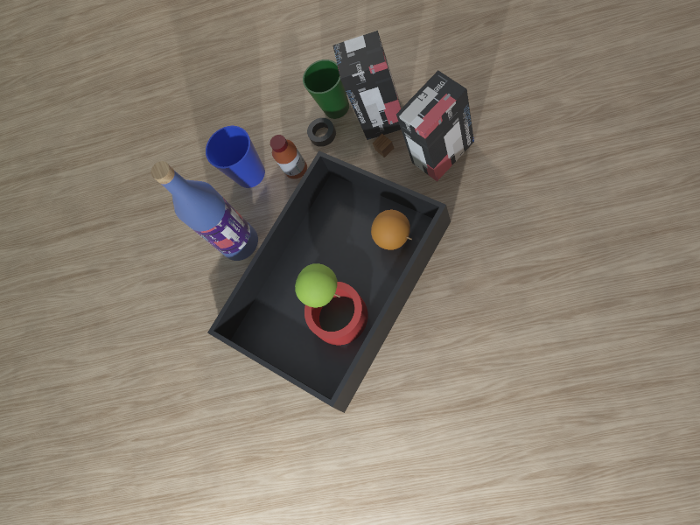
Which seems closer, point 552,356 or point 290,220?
point 552,356

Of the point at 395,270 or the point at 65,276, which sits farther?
the point at 65,276

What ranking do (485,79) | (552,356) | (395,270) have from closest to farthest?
(552,356) → (395,270) → (485,79)

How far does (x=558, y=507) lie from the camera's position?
0.976 m

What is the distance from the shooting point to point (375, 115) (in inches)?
47.05

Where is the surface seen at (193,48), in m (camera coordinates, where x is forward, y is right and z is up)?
(1.449, -0.344, 0.471)

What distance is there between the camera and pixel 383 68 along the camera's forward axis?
42.38 inches

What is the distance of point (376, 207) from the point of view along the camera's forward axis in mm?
1208

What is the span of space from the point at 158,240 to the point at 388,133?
19.61 inches

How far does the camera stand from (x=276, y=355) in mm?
1160

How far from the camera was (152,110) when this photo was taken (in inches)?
55.84

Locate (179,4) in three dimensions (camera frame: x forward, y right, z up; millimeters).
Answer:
(1503, -388, 588)

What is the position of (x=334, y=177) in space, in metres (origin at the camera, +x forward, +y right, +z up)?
(1.251, -0.029, 0.162)

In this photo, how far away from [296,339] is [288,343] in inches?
0.61

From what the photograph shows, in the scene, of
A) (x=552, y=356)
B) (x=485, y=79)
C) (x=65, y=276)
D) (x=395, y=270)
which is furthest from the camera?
(x=65, y=276)

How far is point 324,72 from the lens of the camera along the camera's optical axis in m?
1.248

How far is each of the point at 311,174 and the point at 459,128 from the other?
274 millimetres

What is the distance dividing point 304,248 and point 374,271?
5.61 inches

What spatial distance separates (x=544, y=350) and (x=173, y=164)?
0.816m

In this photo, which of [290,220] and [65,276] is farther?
[65,276]

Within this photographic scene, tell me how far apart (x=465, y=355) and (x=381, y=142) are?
0.423m

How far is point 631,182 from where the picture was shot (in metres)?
1.112

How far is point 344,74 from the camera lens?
1079mm
